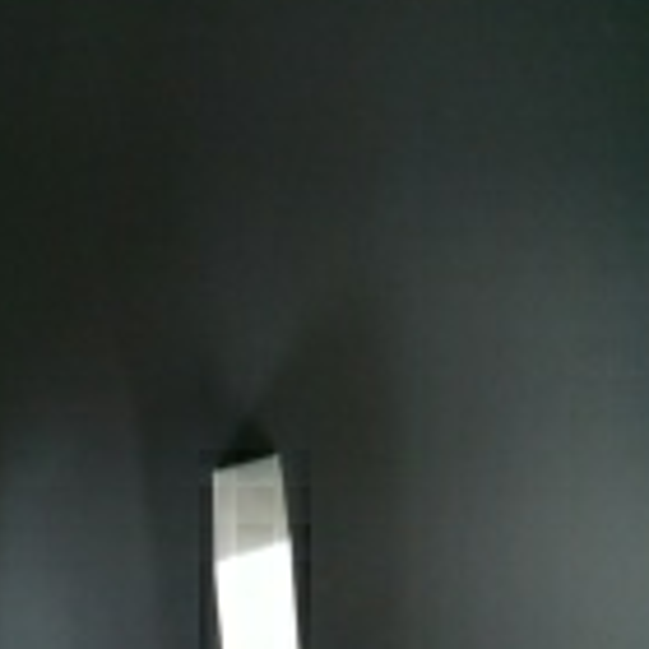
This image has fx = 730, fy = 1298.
What's the range from the camera to the surface at x=354, y=438? Round it. Tell me briefly.
Roughly 9 inches.
In this picture, how far from the camera is the surface at x=95, y=614? Round it. Tell me briefly.
Roughly 9 inches from the viewpoint.
Not the pixel distance, the real one: how far is the surface at x=345, y=373 from the surface at x=410, y=53? Round it. Tell me briefly.
About 2 inches.
For this image, is the surface at x=127, y=516 less than 4 inches away from the camera? (yes/no)
No.
Now find how far the surface at x=95, y=614 is from the surface at x=104, y=475. Round it. Tell me briefly.
approx 1 inch
Estimate how far from the lens the surface at x=345, y=373 is. Round it. Tell me briefly.
That's 9 inches.
